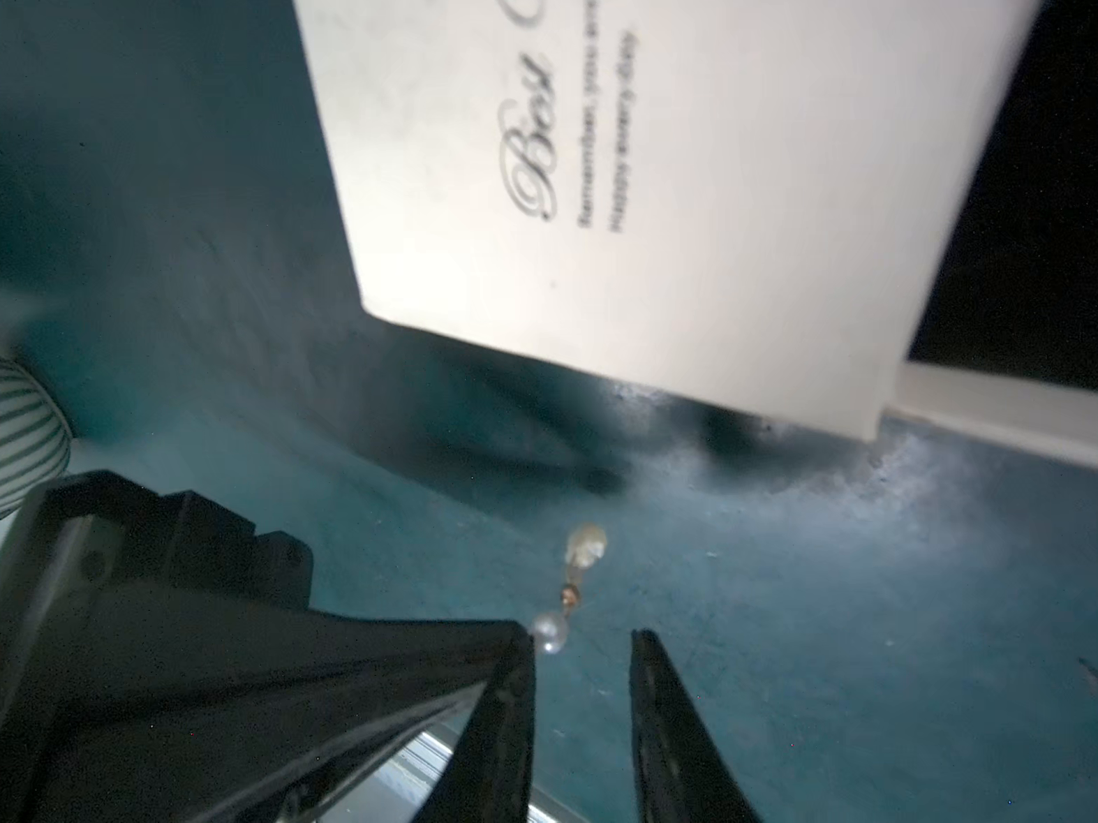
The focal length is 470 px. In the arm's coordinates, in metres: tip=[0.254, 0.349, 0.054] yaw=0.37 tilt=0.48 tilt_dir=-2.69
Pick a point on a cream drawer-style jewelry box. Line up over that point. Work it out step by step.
Cream drawer-style jewelry box: at (673, 188)
Going straight down, the gripper lands at: (641, 524)
Error right in the image ~ 0.011 m
Error up in the image ~ 0.084 m
Image right, in the arm's axes = (cos(yaw), sin(yaw)) = (cos(0.37), sin(0.37)) = (0.932, 0.362)
Image up, in the arm's axes = (-sin(yaw), cos(yaw)) = (-0.362, 0.932)
Move = error right * image right + error up * image up = 0.011 * (0.932, 0.362) + 0.084 * (-0.362, 0.932) = (-0.020, 0.082) m
Goal = tip + move = (0.254, 0.349) + (-0.020, 0.082) = (0.234, 0.431) m
Length of the move = sqrt((-0.020)**2 + 0.082**2) = 0.084 m
Lined up before the move (within 0.02 m)? 0.084 >= 0.02, so no
